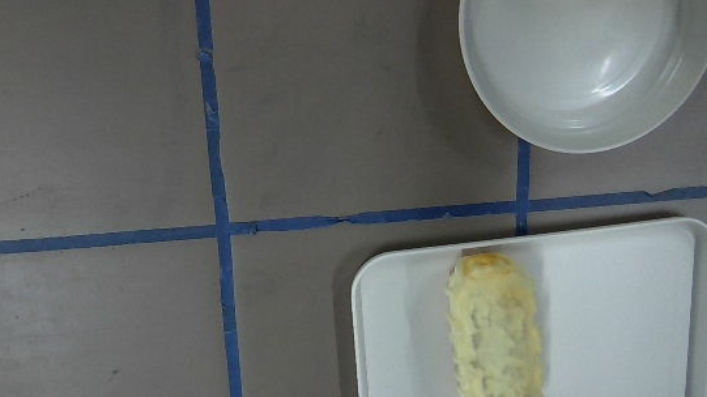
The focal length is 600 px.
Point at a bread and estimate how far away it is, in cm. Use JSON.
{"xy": [495, 340], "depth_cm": 45.9}
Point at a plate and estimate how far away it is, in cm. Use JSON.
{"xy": [621, 289], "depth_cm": 50.6}
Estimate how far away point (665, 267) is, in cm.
50.5
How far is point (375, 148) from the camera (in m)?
0.461
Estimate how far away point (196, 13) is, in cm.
42.7
